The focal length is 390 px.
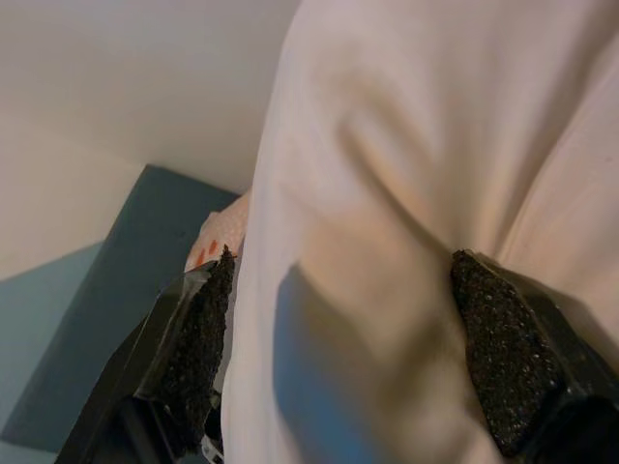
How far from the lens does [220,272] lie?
99 millimetres

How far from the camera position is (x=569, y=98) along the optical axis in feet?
0.34

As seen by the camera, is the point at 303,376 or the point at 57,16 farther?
the point at 57,16

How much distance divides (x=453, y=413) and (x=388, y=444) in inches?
0.67

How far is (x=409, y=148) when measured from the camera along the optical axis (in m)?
0.12

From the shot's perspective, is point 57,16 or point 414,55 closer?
point 414,55

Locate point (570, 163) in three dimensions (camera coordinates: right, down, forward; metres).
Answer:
(0.066, -0.016, 0.100)

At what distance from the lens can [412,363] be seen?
9.5cm

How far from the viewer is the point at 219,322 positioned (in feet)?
0.32

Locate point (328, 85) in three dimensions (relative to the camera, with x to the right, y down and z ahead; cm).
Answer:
(0.6, -4.8, 13.6)

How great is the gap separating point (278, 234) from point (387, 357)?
0.164 ft

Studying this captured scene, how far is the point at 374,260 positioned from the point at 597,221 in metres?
0.05

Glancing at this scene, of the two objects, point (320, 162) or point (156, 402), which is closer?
point (156, 402)

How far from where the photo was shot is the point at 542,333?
0.07 meters

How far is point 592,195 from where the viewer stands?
0.09 meters

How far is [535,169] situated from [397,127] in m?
0.04

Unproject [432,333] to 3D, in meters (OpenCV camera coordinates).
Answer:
(0.031, 0.027, 0.098)

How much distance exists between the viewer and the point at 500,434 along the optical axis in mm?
82

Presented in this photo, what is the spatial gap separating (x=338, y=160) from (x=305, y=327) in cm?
5.3

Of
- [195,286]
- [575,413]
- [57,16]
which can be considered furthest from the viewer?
[57,16]

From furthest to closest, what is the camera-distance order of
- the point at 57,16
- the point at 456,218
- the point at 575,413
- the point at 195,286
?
the point at 57,16
the point at 456,218
the point at 195,286
the point at 575,413

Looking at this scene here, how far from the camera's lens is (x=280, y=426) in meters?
0.09
